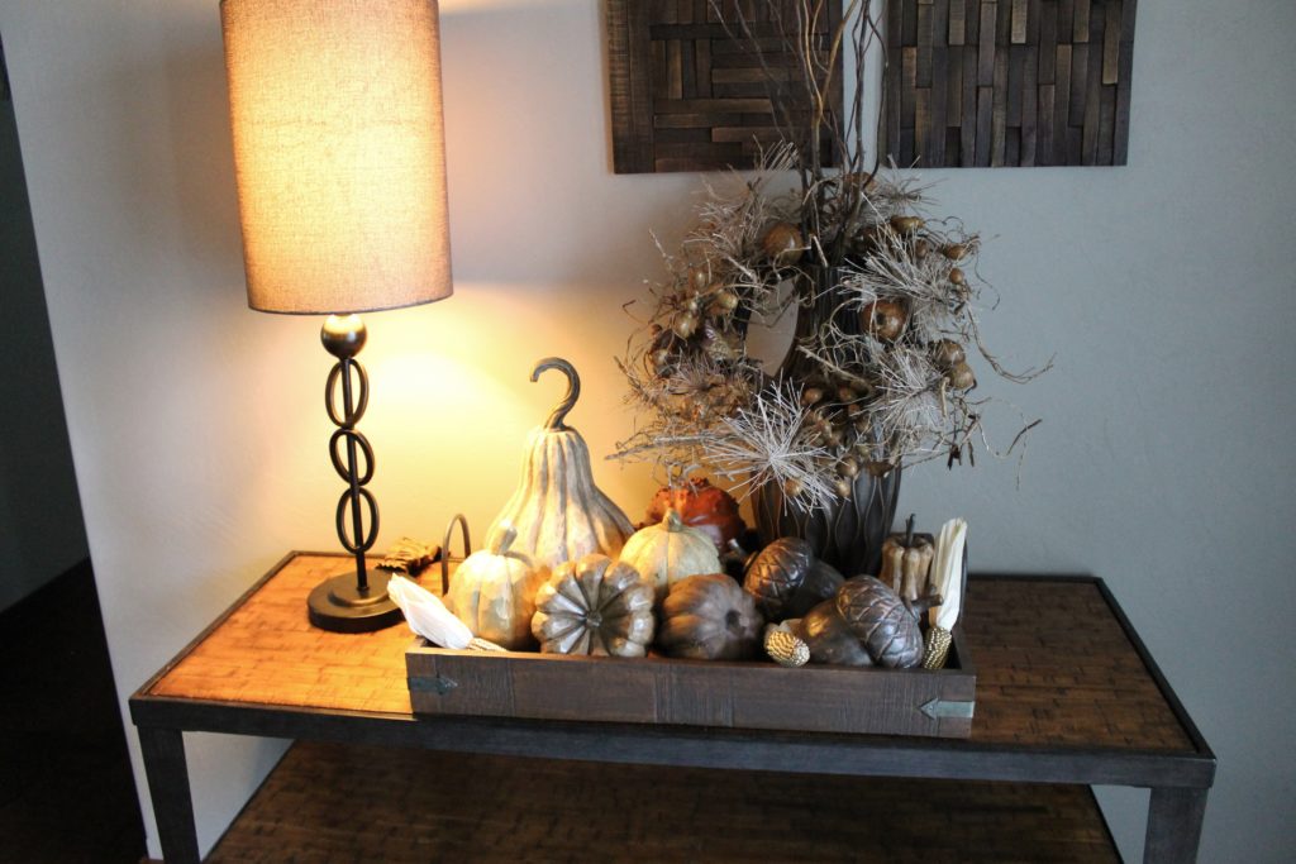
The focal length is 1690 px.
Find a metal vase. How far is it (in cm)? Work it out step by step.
Position in the image: (834, 523)
Opposite edges: (756, 520), (891, 524)
Size in the image = sqrt((891 - 756)^2 + (524 - 520)^2) = 135 px
True size ≈ 16.9 cm
Depth = focal length * true size / size in the image = 1690 * 16.9 / 135 = 211.6 cm
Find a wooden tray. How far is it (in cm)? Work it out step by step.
Position in the image: (697, 693)
Opposite edges: (410, 682), (973, 701)
Size in the image = sqrt((973 - 410)^2 + (701 - 682)^2) = 563 px
True size ≈ 65.0 cm
Depth = focal length * true size / size in the image = 1690 * 65.0 / 563 = 195.1 cm
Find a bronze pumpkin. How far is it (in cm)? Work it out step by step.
Position in the image: (710, 619)
Opposite edges: (661, 611), (763, 628)
Size in the image = sqrt((763 - 661)^2 + (628 - 611)^2) = 103 px
True size ≈ 12.0 cm
Depth = focal length * true size / size in the image = 1690 * 12.0 / 103 = 196.9 cm
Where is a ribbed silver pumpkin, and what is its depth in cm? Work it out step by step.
Position in the image: (561, 490)
Opposite edges: (548, 358), (570, 559)
Size in the image = sqrt((570 - 548)^2 + (559 - 358)^2) = 202 px
True size ≈ 25.6 cm
Depth = focal length * true size / size in the image = 1690 * 25.6 / 202 = 214.2 cm
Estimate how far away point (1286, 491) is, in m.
2.327
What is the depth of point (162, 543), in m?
2.588
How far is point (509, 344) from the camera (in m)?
2.397
